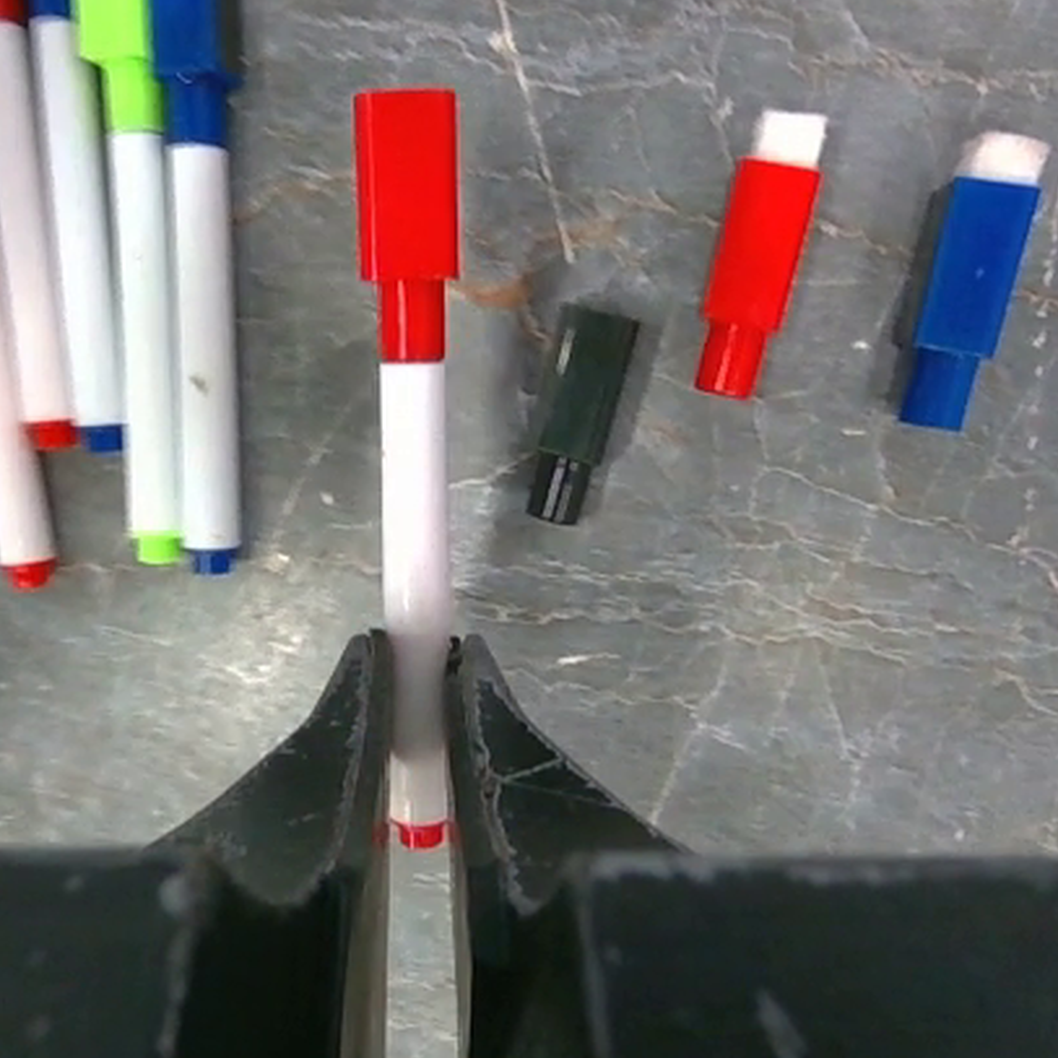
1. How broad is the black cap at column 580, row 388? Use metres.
Approx. 0.012 m.
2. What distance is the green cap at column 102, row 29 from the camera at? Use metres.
Approx. 0.160 m.
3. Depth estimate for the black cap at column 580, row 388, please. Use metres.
Approx. 0.153 m.
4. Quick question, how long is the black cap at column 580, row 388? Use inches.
Approx. 1.3 in.
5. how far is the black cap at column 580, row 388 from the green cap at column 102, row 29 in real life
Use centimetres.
Approx. 9.5 cm.
